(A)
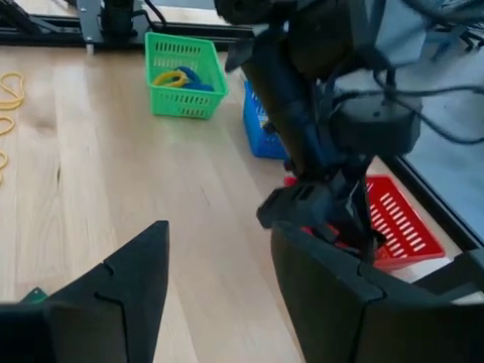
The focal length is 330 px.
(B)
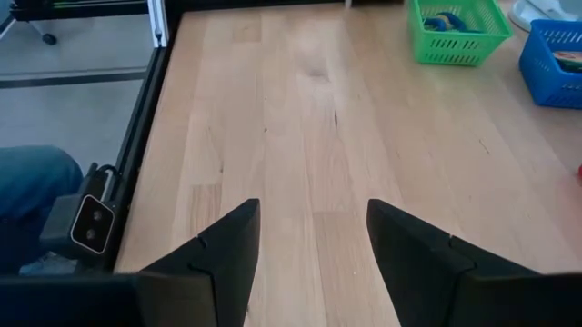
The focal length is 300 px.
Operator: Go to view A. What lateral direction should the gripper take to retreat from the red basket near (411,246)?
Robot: left
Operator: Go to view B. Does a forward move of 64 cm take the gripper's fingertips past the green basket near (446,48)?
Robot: yep
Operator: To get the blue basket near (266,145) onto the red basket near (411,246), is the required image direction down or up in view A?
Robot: down
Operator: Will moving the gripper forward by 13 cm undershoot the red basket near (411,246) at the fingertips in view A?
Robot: yep
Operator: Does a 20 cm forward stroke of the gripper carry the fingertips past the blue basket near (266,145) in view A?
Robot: nope
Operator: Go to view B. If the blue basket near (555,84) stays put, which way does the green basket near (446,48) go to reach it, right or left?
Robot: right
